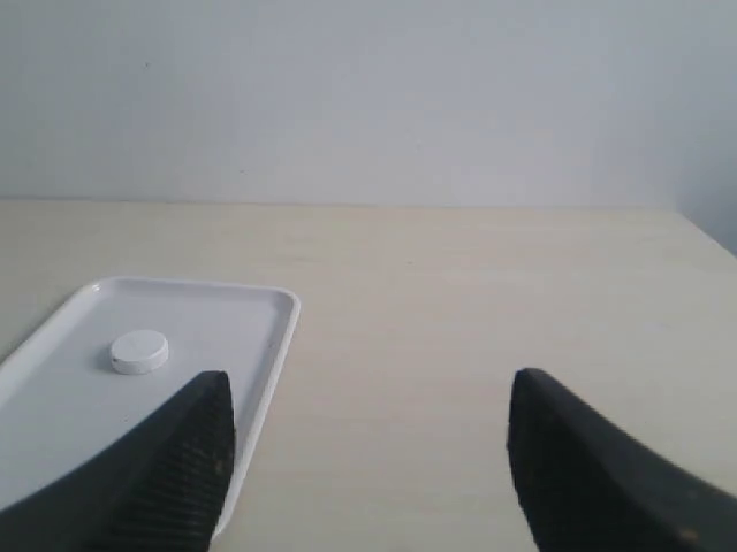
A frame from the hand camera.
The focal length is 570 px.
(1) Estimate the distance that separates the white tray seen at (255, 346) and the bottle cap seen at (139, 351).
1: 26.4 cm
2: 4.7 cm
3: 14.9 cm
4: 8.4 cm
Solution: 4
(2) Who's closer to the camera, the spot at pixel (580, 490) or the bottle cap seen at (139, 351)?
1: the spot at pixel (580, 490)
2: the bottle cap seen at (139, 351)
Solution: 1
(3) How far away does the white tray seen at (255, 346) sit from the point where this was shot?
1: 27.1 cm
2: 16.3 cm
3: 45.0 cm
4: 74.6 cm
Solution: 3
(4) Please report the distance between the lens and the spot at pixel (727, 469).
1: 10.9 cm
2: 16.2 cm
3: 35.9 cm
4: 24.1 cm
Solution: 3
